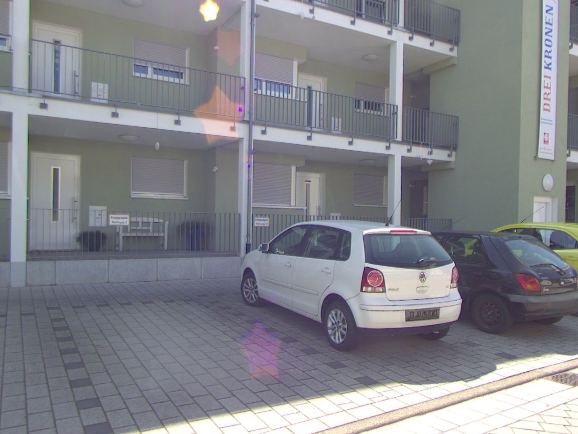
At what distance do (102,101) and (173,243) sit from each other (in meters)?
4.22

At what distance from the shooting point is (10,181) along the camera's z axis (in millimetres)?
8056

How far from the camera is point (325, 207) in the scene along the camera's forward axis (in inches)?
580

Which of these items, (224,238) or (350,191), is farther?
(350,191)

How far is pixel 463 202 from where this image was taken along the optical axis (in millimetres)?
14001

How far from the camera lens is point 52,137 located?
10.5 m

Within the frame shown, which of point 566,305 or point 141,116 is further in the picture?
point 141,116

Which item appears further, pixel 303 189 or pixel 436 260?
pixel 303 189

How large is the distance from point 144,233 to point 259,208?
319cm

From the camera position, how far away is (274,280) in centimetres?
669

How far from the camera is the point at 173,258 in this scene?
968cm

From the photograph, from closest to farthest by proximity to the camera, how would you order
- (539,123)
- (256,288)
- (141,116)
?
1. (256,288)
2. (141,116)
3. (539,123)

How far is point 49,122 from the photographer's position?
9.67m

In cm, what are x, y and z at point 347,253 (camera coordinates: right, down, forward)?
(67, 41, 533)

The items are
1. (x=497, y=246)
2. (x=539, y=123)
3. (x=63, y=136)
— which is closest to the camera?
(x=497, y=246)

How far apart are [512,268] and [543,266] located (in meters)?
0.37

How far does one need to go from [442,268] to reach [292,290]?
1932 millimetres

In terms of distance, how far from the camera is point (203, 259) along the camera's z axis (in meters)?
10.1

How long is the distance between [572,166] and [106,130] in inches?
583

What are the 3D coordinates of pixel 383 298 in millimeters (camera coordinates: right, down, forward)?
(1033, 856, 5099)

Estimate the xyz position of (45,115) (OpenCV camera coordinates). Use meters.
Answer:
(-4.93, -1.96, 8.96)

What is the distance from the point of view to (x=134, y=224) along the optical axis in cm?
1146

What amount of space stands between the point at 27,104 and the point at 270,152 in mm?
6275
